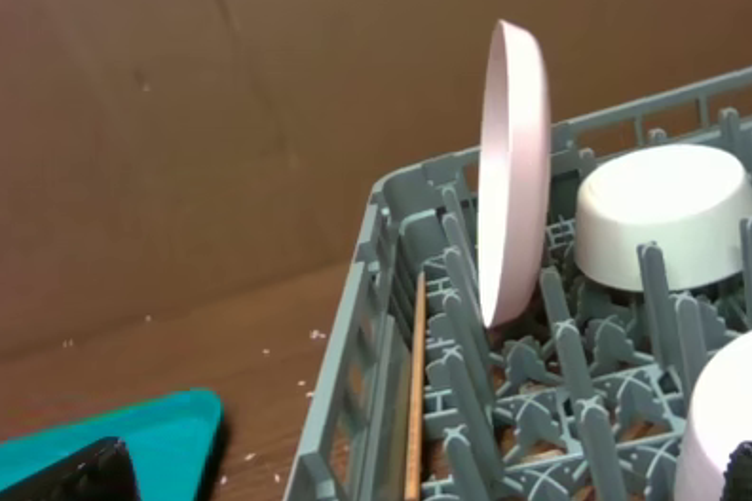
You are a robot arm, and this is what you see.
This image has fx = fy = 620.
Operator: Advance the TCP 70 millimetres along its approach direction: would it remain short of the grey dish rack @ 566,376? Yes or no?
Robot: yes
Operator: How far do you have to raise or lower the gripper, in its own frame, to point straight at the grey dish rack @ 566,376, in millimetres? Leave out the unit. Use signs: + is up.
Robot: -98
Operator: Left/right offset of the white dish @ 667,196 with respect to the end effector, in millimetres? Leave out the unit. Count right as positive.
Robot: +136
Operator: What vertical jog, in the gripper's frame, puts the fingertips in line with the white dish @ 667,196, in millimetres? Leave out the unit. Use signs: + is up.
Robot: -48
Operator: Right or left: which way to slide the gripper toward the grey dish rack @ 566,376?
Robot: right
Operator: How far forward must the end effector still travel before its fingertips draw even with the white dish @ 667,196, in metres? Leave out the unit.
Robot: 0.263
